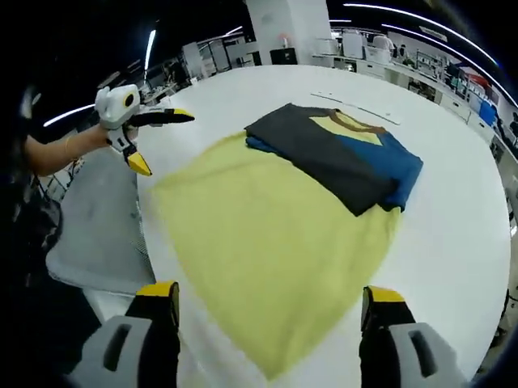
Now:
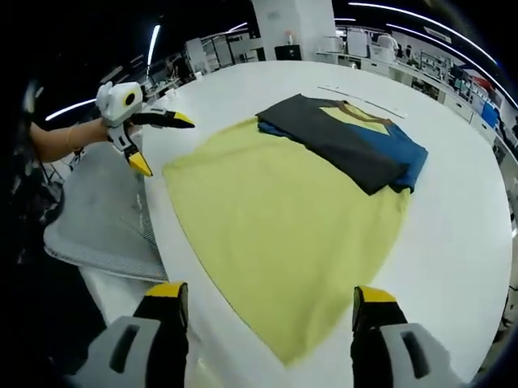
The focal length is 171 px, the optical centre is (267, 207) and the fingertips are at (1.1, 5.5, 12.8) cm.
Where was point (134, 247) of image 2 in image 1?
[129, 263]
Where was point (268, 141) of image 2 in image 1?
[255, 158]
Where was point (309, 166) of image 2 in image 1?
[296, 184]
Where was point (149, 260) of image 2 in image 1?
[144, 277]
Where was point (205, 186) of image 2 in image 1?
[193, 206]
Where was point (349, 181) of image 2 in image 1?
[336, 201]
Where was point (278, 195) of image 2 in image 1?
[263, 217]
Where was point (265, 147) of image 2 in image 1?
[253, 164]
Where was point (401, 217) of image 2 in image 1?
[390, 238]
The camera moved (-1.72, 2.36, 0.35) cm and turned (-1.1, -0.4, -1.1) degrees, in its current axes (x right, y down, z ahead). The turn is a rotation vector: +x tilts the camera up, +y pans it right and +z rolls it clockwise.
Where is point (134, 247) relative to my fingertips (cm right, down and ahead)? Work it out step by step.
Same point in image 1: (129, 263)
Lens distortion: too large to triangulate
Depth ≈ 17.5 cm
Right of the camera ≈ -18.0 cm
Down from the camera ≈ 5.4 cm
Offset = (right, down, depth) − fingertips = (-18.0, 5.4, 17.5) − (1.1, 5.5, 12.8) = (-19.1, -0.1, 4.7) cm
Is that point where the fingertips would close? no
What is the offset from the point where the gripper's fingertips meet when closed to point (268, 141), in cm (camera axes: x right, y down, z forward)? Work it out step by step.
Same point in image 1: (255, 158)
Lens distortion: too large to triangulate
Depth ≈ 27.8 cm
Right of the camera ≈ 0.1 cm
Down from the camera ≈ -11.3 cm
Offset = (right, down, depth) − fingertips = (0.1, -11.3, 27.8) − (1.1, 5.5, 12.8) = (-1.0, -16.8, 15.0) cm
Is that point where the fingertips would close? no
